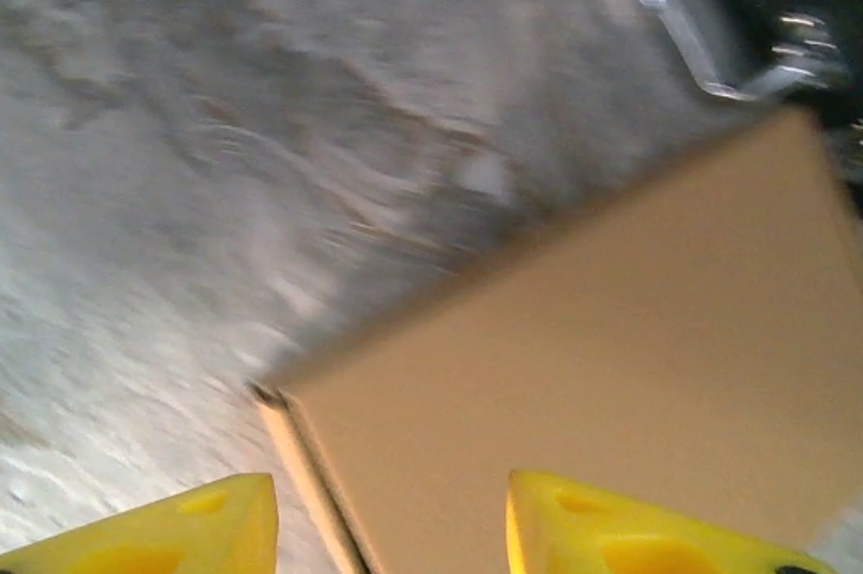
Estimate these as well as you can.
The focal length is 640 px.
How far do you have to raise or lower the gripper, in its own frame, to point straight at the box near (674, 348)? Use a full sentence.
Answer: The up/down offset of the box near (674, 348) from the tool axis, in the tool frame, is 4.0 cm down.
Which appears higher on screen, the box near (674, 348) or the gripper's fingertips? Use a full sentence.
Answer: In the image, the box near (674, 348) appears higher than the gripper's fingertips.
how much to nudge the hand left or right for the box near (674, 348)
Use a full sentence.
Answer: The side-to-side move that centers the gripper on the box is 9.2 cm to the right.
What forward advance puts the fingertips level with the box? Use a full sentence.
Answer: The forward offset of the box from the gripper's fingertips along the gripper's pointing direction is 10.5 cm.
